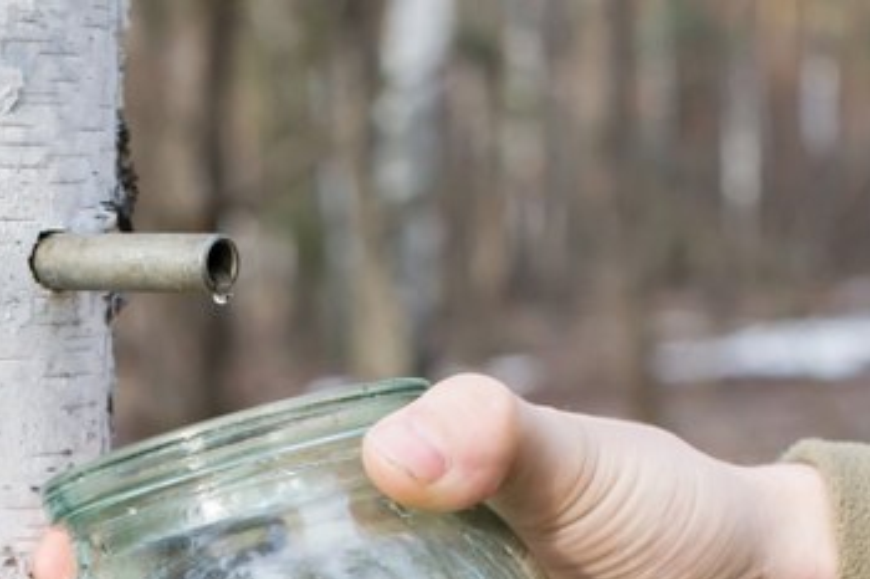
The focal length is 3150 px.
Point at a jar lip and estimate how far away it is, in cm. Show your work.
Position in the image: (219, 443)
Endpoints: (45, 498), (423, 383)
Span in pixels = √((423 - 45)² + (498 - 383)²) = 395 px
Real span ≈ 8.5 cm
Distance from the camera = focal length · real span / span in pixels = 3150 · 8.5 / 395 = 67.8 cm
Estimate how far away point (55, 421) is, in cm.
70.0
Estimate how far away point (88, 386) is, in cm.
70.9
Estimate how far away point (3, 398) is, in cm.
68.7
